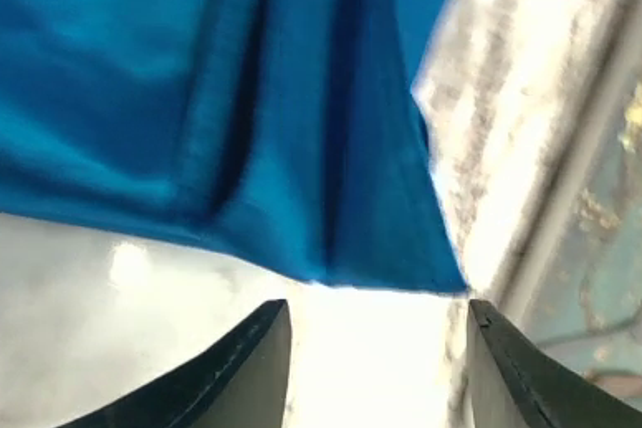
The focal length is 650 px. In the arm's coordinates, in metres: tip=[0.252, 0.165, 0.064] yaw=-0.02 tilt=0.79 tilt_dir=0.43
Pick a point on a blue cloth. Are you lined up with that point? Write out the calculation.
Blue cloth: at (143, 32)
Going straight down, the gripper lands at: (285, 250)
Offset right in the picture ≈ -0.022 m
Offset up in the picture ≈ 0.060 m
Picture right, in the arm's axes = (cos(yaw), sin(yaw)) = (cos(-0.02), sin(-0.02)) = (1.000, -0.020)
Picture up, in the arm's axes = (-sin(yaw), cos(yaw)) = (0.020, 1.000)
Move = offset right × picture right + offset up × picture up = -0.022 × (1.000, -0.020) + 0.060 × (0.020, 1.000) = (-0.021, 0.060) m
New position = tip + move = (0.252, 0.165) + (-0.021, 0.060) = (0.231, 0.225) m
Distance to move = √((-0.021)² + 0.060²) = 0.064 m
Lined up (within 0.02 m)? 0.064 ≥ 0.02, so no
